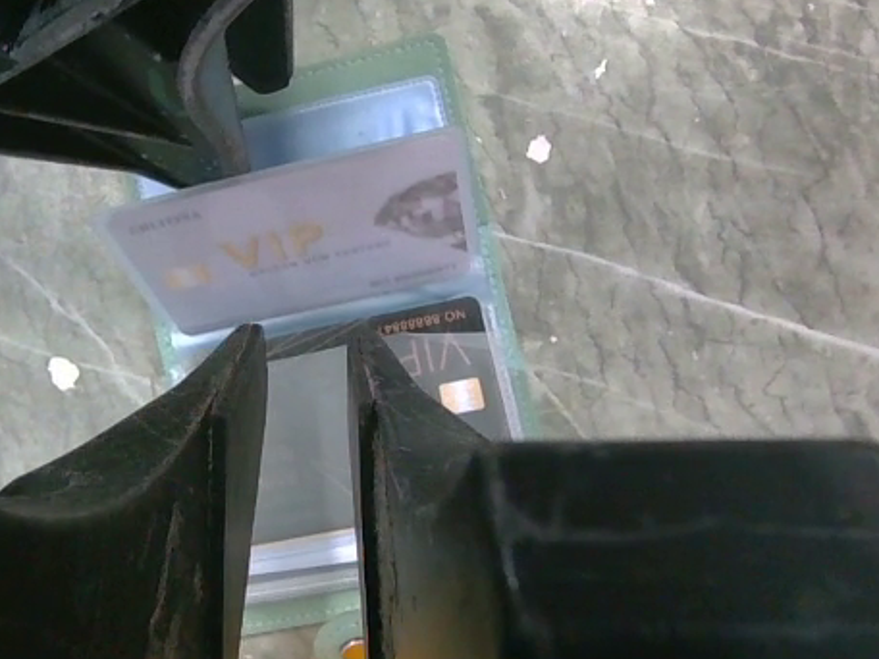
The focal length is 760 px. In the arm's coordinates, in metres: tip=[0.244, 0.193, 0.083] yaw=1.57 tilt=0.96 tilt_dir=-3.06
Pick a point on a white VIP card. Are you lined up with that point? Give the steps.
White VIP card: at (369, 222)
Where the gripper would land if it went straight down: (353, 327)
Error right in the picture ~ 0.007 m
Error up in the picture ~ 0.027 m
Picture right, in the arm's axes = (cos(yaw), sin(yaw)) = (cos(1.57), sin(1.57)) = (0.001, 1.000)
Picture up, in the arm's axes = (-sin(yaw), cos(yaw)) = (-1.000, 0.001)
Move = error right * picture right + error up * picture up = 0.007 * (0.001, 1.000) + 0.027 * (-1.000, 0.001) = (-0.027, 0.007) m
New position = tip + move = (0.244, 0.193) + (-0.027, 0.007) = (0.217, 0.200) m
Distance to move = sqrt((-0.027)**2 + 0.007**2) = 0.028 m
Lined up (within 0.02 m)? 0.028 >= 0.02, so no
